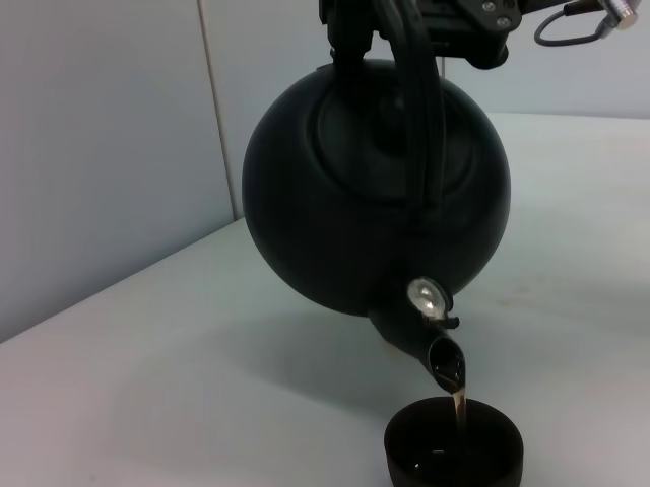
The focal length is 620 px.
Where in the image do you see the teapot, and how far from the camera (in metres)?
[345,214], 0.228 metres

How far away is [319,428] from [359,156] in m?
0.133

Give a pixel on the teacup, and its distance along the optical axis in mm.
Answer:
[452,453], 261 mm

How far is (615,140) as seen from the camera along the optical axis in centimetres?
63.1

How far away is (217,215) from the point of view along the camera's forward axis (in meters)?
0.531

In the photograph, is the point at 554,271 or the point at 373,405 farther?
the point at 554,271

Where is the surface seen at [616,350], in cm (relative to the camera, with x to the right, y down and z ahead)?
(15.2, 5.3, 31.9)

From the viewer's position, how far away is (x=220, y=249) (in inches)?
19.31

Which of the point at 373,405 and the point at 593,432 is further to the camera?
the point at 373,405

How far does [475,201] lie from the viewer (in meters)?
0.235

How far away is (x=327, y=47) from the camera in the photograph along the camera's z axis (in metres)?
0.597

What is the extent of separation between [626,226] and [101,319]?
1.215 ft

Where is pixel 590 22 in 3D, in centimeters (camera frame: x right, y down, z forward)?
(29.6, -24.3, 67.9)

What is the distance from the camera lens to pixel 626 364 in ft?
1.010

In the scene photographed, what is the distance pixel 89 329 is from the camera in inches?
15.62

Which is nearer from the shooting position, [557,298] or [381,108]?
[381,108]

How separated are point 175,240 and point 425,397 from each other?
0.272m

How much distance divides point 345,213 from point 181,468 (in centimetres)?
13.9

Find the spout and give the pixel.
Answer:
(444, 358)

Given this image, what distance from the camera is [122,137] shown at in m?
0.443
